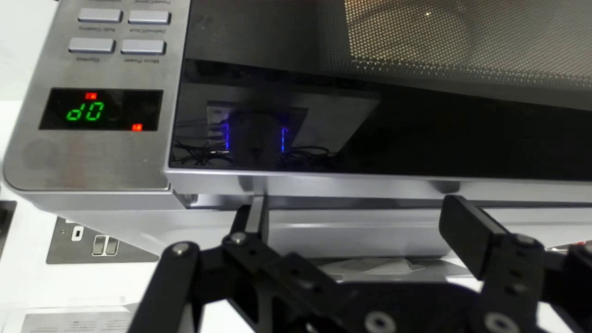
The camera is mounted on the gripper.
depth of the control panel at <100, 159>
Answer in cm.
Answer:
Around 14.9 cm.
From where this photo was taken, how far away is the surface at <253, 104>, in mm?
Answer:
Around 156 mm.
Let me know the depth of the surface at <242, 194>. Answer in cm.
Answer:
Around 15.6 cm.
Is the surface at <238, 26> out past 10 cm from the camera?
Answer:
Yep.
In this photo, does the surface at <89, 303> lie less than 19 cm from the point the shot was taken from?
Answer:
Nope.
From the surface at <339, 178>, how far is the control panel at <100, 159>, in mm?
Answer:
Around 112 mm.
